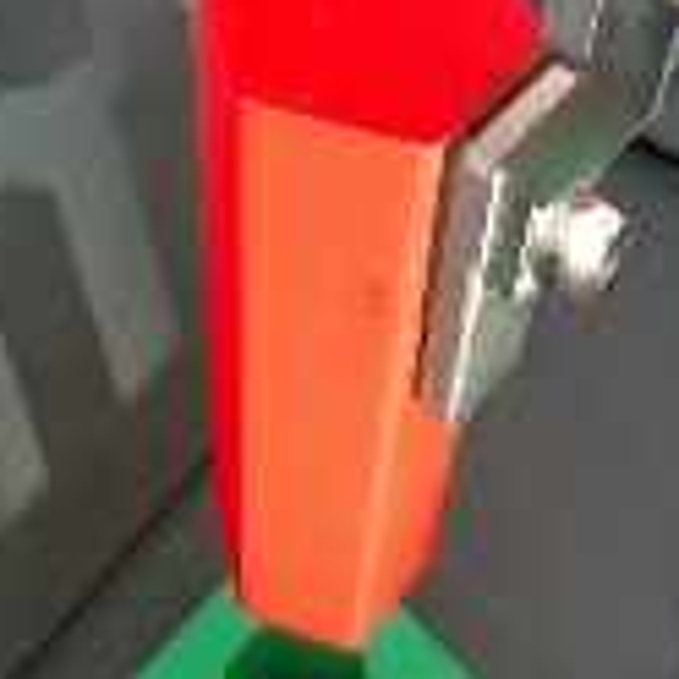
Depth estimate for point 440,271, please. approx. 11.3cm
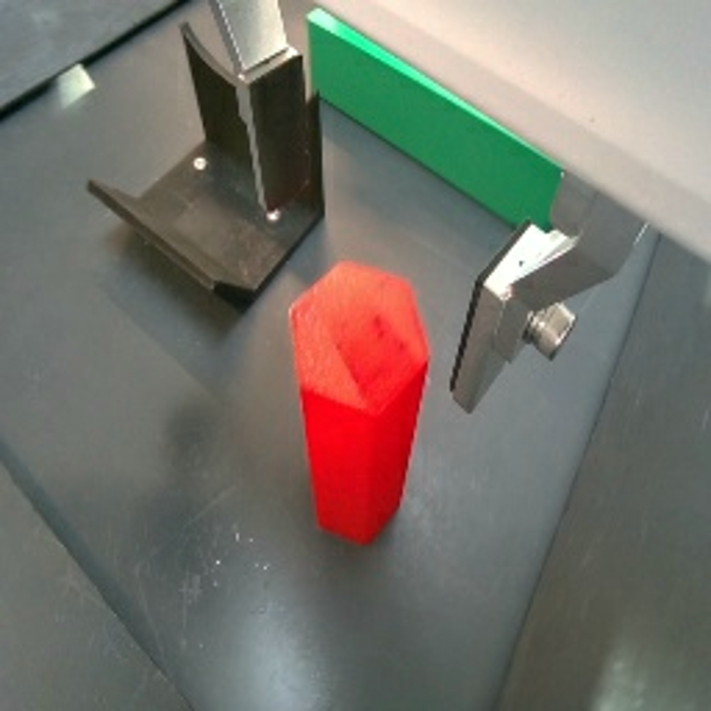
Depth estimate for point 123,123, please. approx. 37.7cm
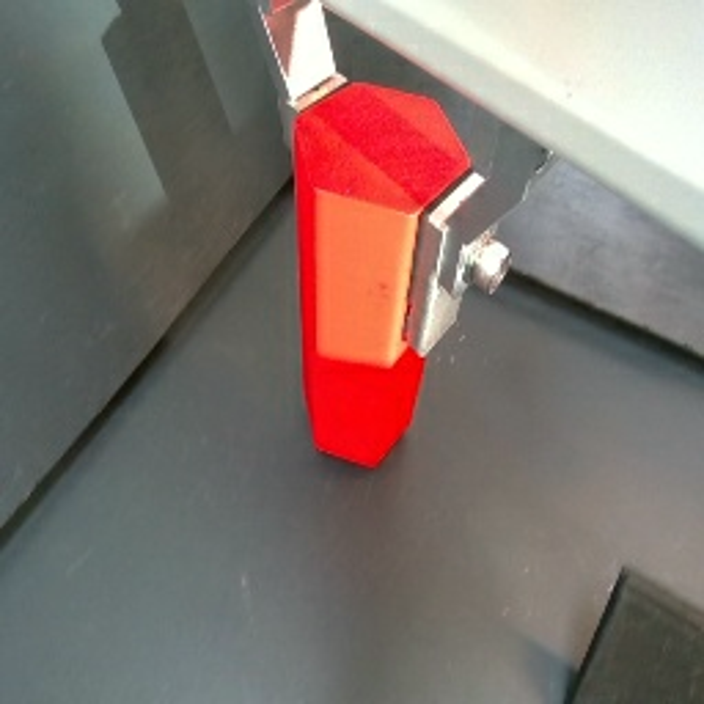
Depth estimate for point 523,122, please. approx. 7.4cm
